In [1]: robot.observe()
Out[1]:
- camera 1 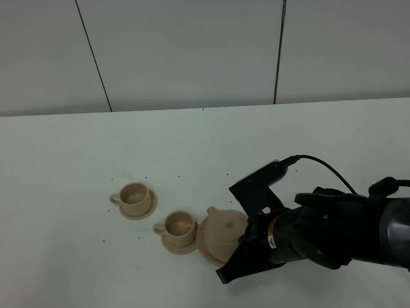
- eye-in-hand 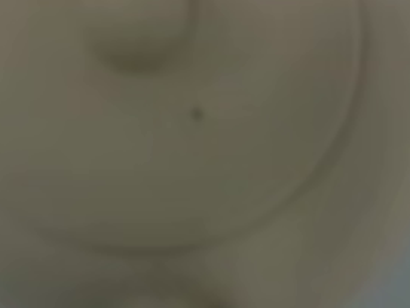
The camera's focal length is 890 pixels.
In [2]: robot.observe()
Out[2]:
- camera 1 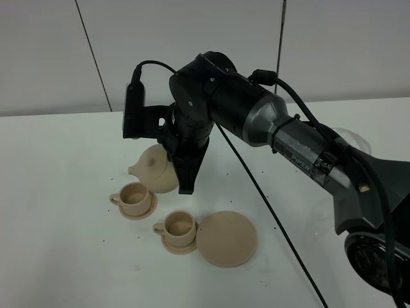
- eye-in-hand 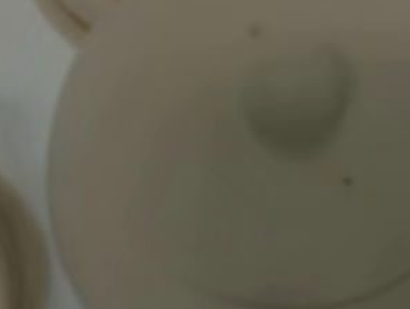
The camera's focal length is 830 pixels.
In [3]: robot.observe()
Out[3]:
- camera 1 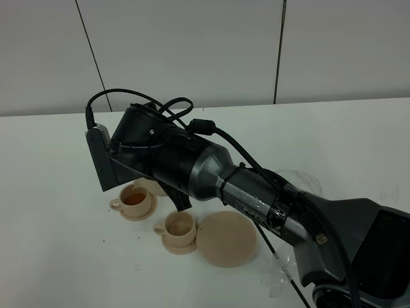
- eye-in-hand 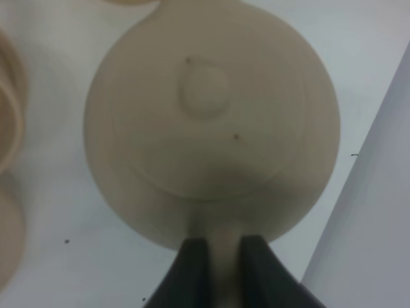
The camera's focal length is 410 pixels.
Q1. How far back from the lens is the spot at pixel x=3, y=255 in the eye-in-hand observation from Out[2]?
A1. 0.207m

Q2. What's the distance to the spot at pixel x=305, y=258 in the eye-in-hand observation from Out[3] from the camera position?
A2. 0.439m

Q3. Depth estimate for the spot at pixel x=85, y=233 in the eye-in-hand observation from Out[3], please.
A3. 0.257m

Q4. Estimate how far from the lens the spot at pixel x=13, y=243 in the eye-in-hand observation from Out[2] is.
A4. 0.226m

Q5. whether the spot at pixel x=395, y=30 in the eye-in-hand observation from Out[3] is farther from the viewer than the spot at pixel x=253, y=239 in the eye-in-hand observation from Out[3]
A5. yes

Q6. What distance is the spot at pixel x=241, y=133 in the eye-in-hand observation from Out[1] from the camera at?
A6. 0.149m

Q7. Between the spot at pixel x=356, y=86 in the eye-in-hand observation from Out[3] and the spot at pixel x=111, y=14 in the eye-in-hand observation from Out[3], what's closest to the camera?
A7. the spot at pixel x=111, y=14 in the eye-in-hand observation from Out[3]

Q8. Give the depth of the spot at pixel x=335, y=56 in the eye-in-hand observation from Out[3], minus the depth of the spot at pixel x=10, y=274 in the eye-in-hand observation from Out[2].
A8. 0.104m

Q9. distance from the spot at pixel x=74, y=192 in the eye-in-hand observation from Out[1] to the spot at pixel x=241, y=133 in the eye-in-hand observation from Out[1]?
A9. 0.029m

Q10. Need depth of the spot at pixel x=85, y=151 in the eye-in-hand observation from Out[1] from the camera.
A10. 0.145m

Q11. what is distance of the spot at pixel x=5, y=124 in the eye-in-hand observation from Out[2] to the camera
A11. 0.229m

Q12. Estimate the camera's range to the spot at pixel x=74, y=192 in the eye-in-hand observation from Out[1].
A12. 0.145m

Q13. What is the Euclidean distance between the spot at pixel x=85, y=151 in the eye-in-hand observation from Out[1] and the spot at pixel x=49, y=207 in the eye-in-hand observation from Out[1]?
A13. 0.011m

